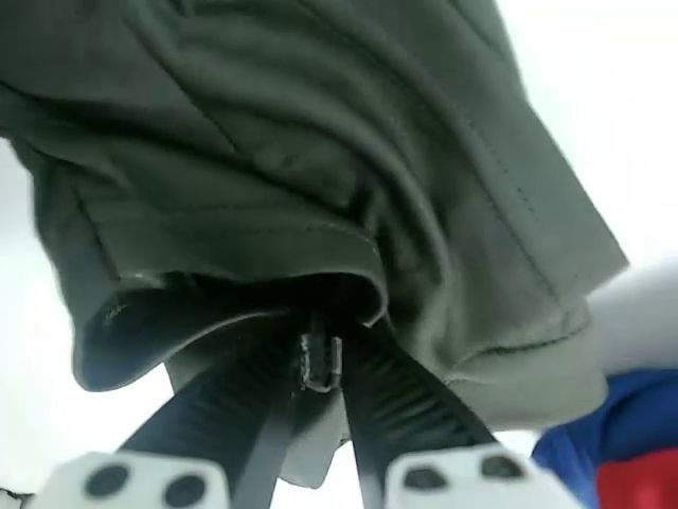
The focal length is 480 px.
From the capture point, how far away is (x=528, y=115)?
109 millimetres

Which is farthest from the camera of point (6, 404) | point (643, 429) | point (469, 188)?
point (6, 404)

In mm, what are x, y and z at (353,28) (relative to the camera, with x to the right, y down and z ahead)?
(1, -50, 106)

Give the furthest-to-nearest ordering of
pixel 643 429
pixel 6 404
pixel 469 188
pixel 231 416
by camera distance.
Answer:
pixel 6 404 → pixel 643 429 → pixel 469 188 → pixel 231 416

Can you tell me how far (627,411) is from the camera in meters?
0.14

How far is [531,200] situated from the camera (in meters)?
0.12

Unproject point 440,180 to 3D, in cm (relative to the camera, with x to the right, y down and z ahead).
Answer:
(2.2, -1.8, 11.7)

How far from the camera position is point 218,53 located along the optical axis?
11.3 cm

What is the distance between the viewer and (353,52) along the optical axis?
110 mm

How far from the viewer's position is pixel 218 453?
81mm

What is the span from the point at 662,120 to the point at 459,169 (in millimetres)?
52

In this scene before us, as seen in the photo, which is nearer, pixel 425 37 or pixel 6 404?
pixel 425 37

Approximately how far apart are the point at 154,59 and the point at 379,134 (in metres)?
0.06

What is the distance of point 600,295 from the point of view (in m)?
0.14

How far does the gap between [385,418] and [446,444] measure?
0.01 m

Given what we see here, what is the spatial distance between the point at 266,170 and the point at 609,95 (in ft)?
0.28

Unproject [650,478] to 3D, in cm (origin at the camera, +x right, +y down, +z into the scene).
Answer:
(7.4, 5.5, 11.6)

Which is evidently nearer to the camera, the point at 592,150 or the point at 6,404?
the point at 592,150

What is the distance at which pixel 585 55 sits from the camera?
0.367 feet

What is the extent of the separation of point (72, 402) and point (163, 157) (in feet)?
0.36

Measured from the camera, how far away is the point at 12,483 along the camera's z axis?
0.20 metres

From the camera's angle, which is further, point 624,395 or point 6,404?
point 6,404
